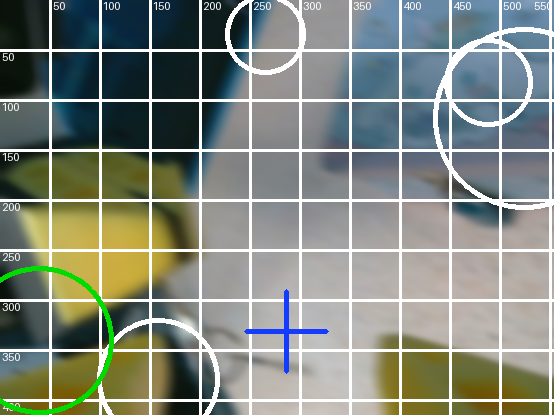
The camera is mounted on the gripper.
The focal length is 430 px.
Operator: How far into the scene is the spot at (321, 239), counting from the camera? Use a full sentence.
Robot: Relative to the camera, the spot at (321, 239) sits at a depth of 391 mm.
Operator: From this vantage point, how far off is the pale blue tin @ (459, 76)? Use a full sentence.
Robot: The scene depth at the pale blue tin @ (459, 76) is 215 mm.
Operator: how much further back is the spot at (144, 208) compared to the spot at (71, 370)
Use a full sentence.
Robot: In this image, the spot at (144, 208) is behind the spot at (71, 370) by roughly 35 mm.
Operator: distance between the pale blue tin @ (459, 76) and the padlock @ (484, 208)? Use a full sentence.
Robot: Between the pale blue tin @ (459, 76) and the padlock @ (484, 208), the distance is 74 mm.
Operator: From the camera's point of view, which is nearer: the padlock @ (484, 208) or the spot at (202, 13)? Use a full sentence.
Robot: Between the spot at (202, 13) and the padlock @ (484, 208), the nearer to the camera turns out to be the padlock @ (484, 208).
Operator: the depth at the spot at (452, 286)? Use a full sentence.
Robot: The spot at (452, 286) lies at roughly 268 mm from the camera.
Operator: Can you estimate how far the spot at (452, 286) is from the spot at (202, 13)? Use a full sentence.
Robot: The distance from the spot at (202, 13) to the spot at (452, 286) is 660 mm.
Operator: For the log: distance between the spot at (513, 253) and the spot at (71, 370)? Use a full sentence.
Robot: The actual distance between the spot at (513, 253) and the spot at (71, 370) is close to 239 mm.
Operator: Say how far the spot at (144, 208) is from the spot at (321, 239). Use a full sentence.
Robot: As the crow flies, the spot at (144, 208) to the spot at (321, 239) is 295 mm.
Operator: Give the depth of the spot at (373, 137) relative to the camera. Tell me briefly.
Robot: The spot at (373, 137) sits 256 mm from the camera.
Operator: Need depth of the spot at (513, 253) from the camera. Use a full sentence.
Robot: The distance between the lens and the spot at (513, 253) is 242 mm.
